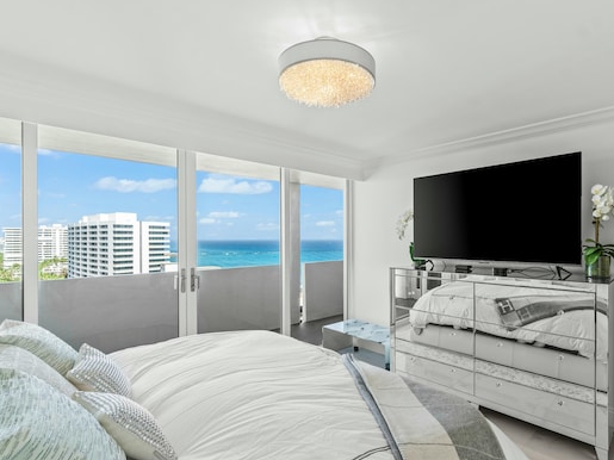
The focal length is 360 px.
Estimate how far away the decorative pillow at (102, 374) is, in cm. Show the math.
Edge pixels: (71, 368), (131, 398)
Real span ≈ 27.2 cm
Span in pixels = √((131 − 71)² + (398 − 368)²) = 67 px
Distance = focal length × real span ÷ span in pixels = 360 × 27.2 ÷ 67 = 146.1 cm
